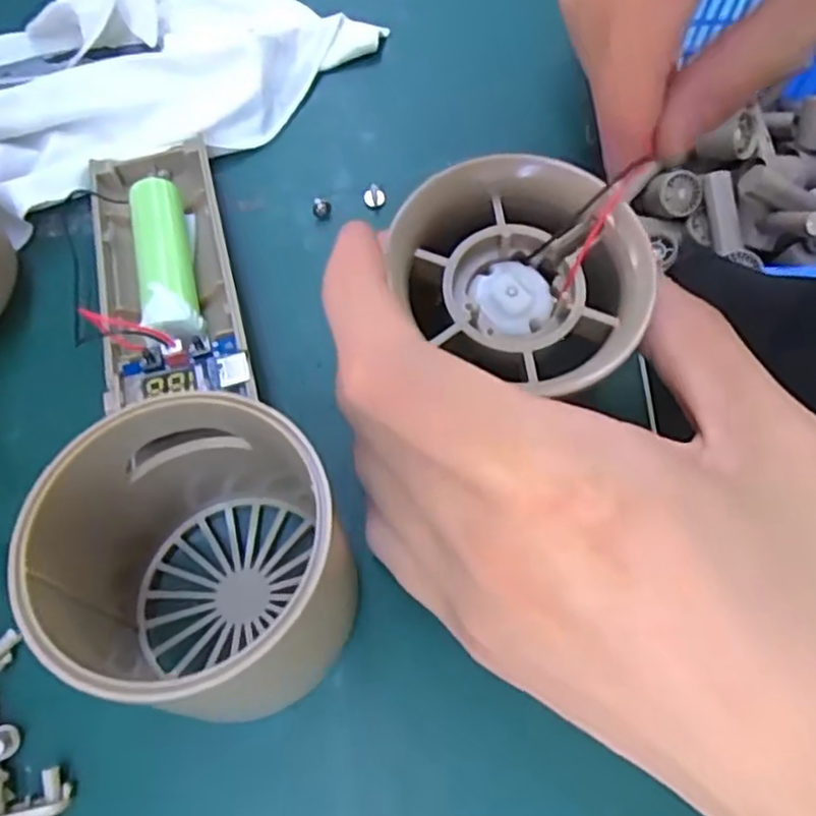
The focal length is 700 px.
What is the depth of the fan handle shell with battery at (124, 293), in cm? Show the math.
Opposite edges: (152, 154), (178, 391)
Real size ~ 6.4 cm
Apparent size = sqrt((178 - 152)**2 + (391 - 154)**2) = 238 px
Distance = focal length * real size / apparent size = 700 * 6.4 / 238 = 18.8 cm
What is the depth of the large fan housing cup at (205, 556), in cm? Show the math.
Opposite edges: (8, 569), (356, 569)
Real size ~ 7.5 cm
Apparent size = 356 - 8 = 348 px
Distance = focal length * real size / apparent size = 700 * 7.5 / 348 = 15.1 cm
